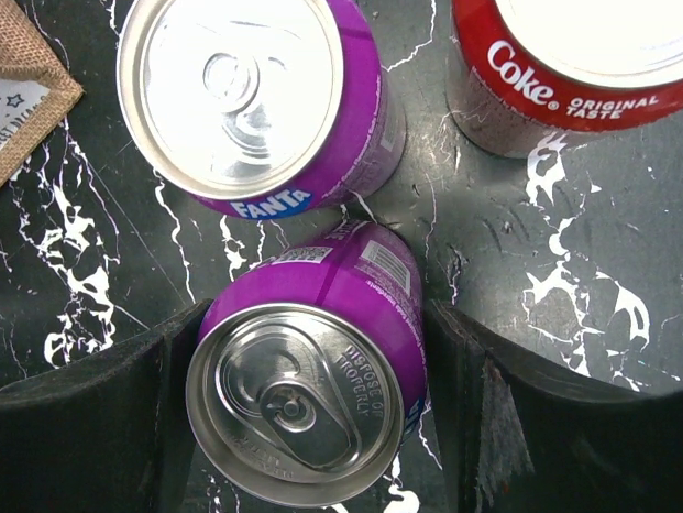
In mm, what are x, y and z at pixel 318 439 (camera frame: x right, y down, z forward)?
(-5, 43, 102)

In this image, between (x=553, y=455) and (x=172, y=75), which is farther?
(x=172, y=75)

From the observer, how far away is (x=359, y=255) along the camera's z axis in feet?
0.41

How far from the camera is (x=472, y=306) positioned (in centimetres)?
20.5

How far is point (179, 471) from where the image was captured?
111 mm

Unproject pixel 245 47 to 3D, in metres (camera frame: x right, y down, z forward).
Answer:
(-0.021, -0.045, 0.094)

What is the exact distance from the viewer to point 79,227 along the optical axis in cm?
24.4

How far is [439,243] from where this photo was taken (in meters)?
0.20

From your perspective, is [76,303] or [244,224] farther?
[76,303]

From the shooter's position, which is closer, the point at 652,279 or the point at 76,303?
the point at 652,279

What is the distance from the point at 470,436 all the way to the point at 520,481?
2.7 centimetres

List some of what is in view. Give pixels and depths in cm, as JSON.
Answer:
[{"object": "red Coke can", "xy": [576, 45], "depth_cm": 8.0}, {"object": "upright purple Fanta can", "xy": [235, 89], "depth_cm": 9.5}, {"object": "slightly tilted purple can", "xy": [296, 403], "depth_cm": 10.0}]

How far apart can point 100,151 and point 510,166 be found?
8.31 inches

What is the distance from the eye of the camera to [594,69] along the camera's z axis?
0.262ft

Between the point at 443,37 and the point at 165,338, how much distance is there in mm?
169

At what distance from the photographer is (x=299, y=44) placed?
9.2 cm

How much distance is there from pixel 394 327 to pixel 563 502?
4.9 cm

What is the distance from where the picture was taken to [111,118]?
230 millimetres
